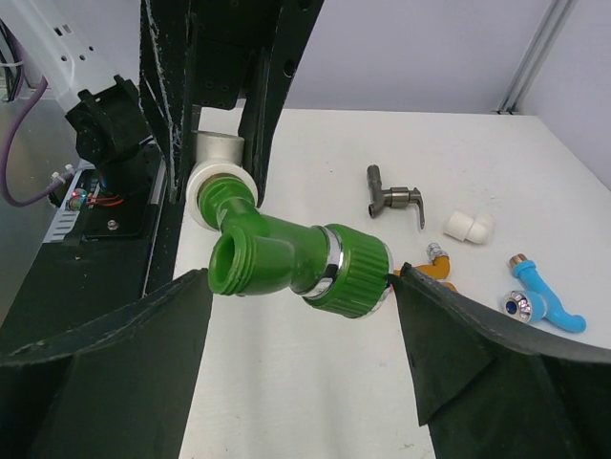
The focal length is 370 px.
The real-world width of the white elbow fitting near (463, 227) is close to 3 centimetres.
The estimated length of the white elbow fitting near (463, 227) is 6 centimetres.
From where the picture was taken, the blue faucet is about 41 centimetres away.
